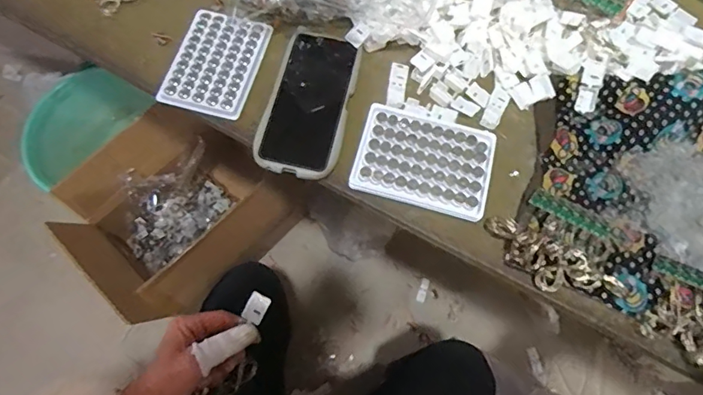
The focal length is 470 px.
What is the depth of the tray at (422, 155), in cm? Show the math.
Edges: (359, 143), (490, 180)
Actual size ≈ 13.5 cm
Size in the image = √((490 − 359)² + (180 − 143)²) = 136 px
Distance from the camera = focal length × actual size / size in the image = 470 × 13.5 / 136 = 46.7 cm
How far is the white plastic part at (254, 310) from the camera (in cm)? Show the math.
Edges: (263, 294), (248, 322)
Actual size ≈ 3.1 cm
Size in the image = √((263 − 248)² + (322 − 294)²) = 32 px
Distance from the camera = focal length × actual size / size in the image = 470 × 3.1 / 32 = 45.5 cm
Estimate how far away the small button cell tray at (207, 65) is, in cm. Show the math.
Edges: (232, 16), (196, 112)
Actual size ≈ 11.3 cm
Size in the image = √((232 − 196)² + (112 − 16)²) = 103 px
Distance from the camera = focal length × actual size / size in the image = 470 × 11.3 / 103 = 51.6 cm
